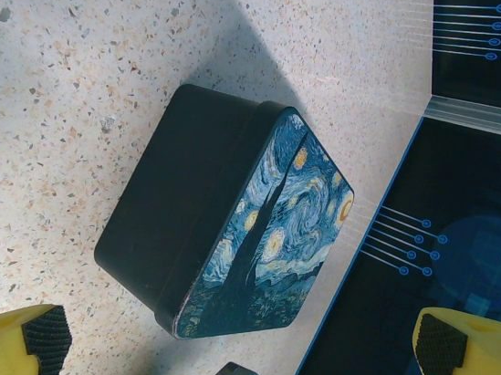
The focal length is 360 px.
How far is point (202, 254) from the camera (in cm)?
16.7
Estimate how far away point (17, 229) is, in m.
0.167
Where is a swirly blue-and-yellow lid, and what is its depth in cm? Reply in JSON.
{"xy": [243, 223], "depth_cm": 17.9}
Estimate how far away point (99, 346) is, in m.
0.239
